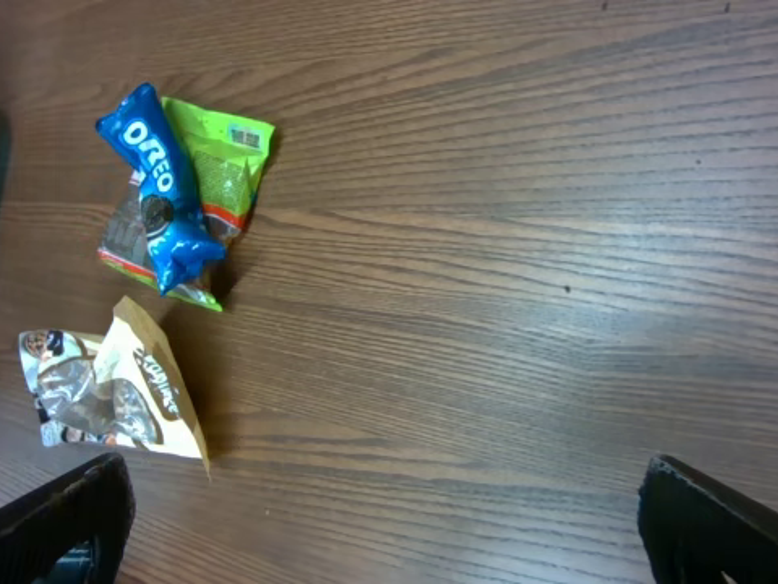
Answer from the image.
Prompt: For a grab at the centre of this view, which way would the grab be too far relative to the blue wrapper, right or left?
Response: Right

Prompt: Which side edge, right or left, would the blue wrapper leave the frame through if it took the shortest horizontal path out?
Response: Left

